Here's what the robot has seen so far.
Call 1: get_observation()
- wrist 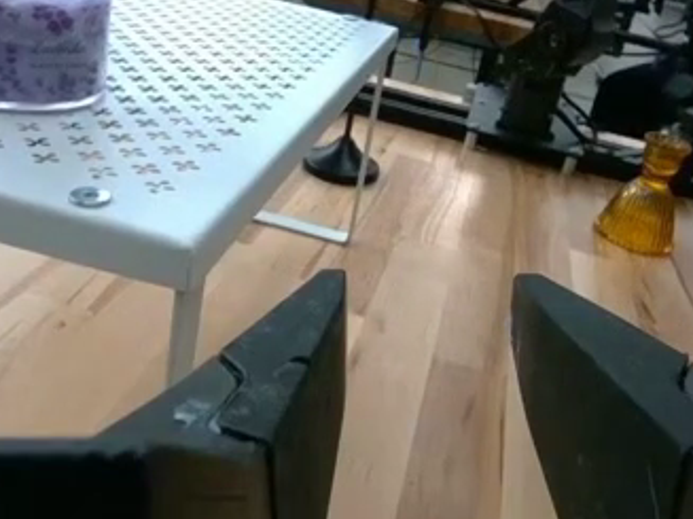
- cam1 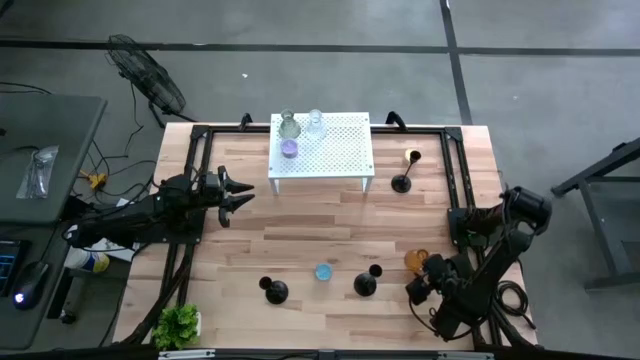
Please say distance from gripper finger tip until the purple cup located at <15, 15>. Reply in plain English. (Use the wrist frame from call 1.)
It's 0.160 metres.
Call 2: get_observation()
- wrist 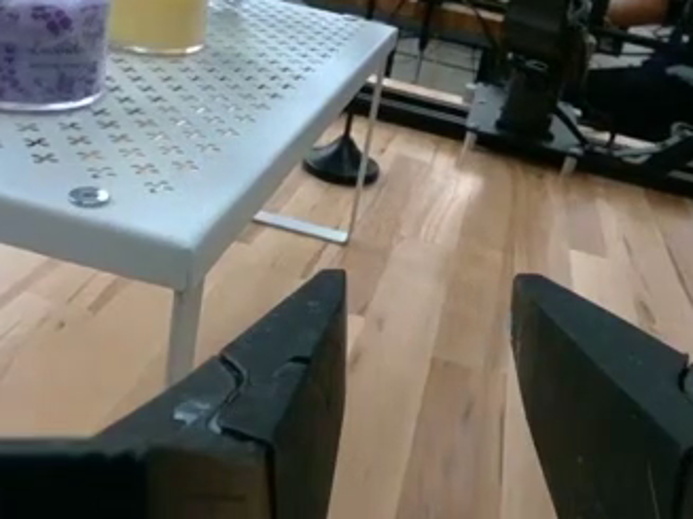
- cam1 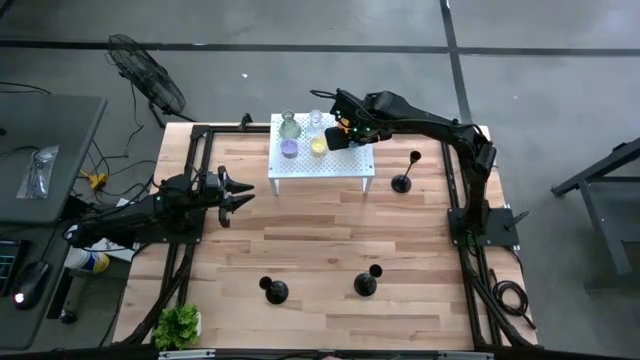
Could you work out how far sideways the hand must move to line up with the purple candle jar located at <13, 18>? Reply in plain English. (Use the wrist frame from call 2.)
0.121 metres to the left.
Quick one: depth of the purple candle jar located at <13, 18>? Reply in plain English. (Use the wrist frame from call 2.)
Estimated at 0.206 metres.
